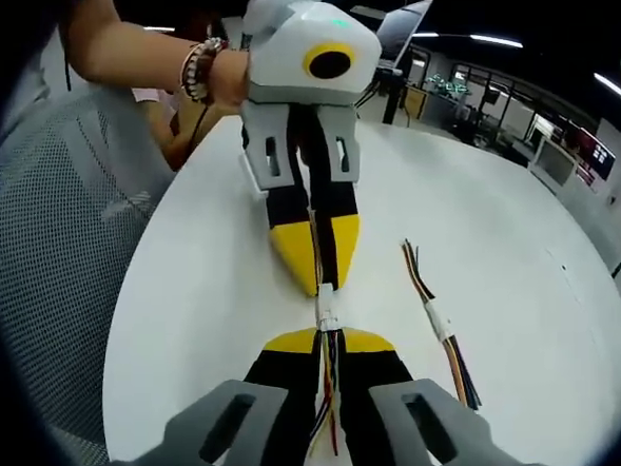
The nearer to the camera, of pixel (441, 139) and pixel (265, 293), is pixel (265, 293).
The distance of pixel (449, 294) from pixel (484, 113) is about 5364 mm.
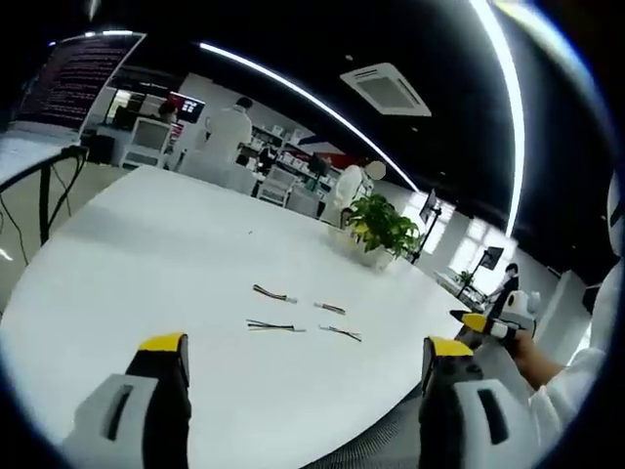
The nearer to the camera, of pixel (388, 353) and pixel (236, 170), is pixel (388, 353).
The distance of pixel (206, 182) from pixel (262, 403) is about 1079 mm.
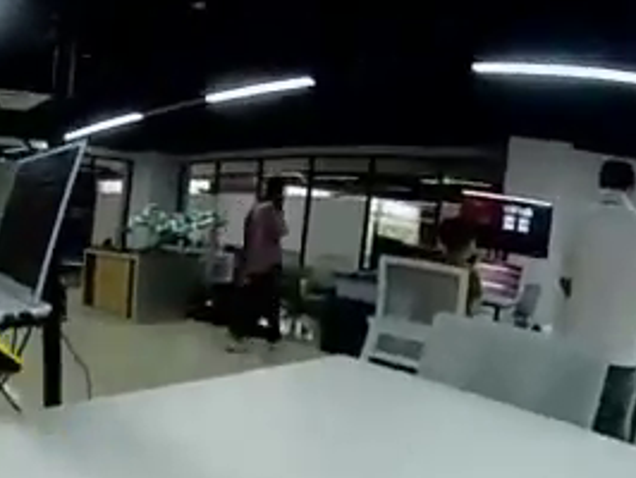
The nearer to the camera, of pixel (465, 180) and pixel (82, 371), is pixel (82, 371).
The distance of pixel (82, 371) from pixel (400, 412) is about 2754 mm.
